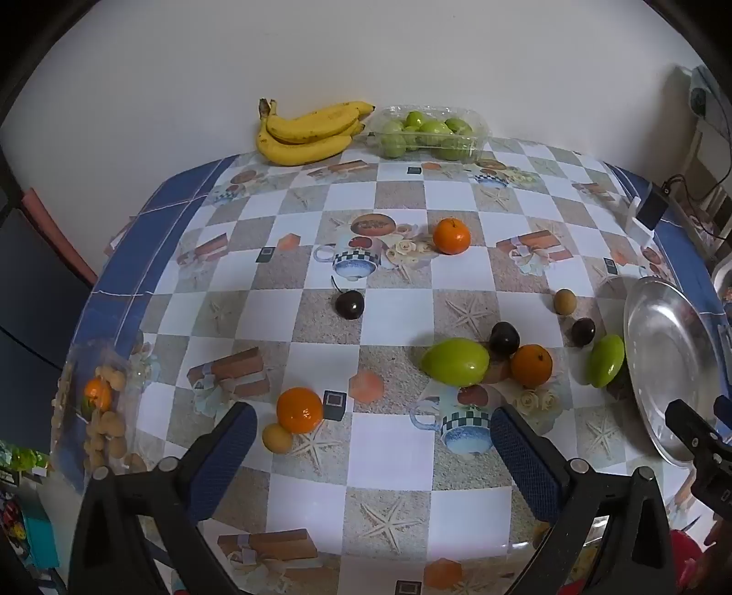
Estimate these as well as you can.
Checking the spot at pixel (335,213) against the spot at pixel (535,364), the farther from the camera turns out to be the spot at pixel (335,213).
The depth of the spot at pixel (286,276) is 30.1cm.
The image puts the spot at pixel (467,372) at a depth of 20.0cm.
Checking the spot at pixel (305,159) against the spot at pixel (346,538), the farther from the camera turns out to be the spot at pixel (305,159).
The depth of the spot at pixel (294,395) is 20.5cm.
The Euclidean distance from the spot at pixel (305,159) to the spot at pixel (286,276) measures 24.9cm.
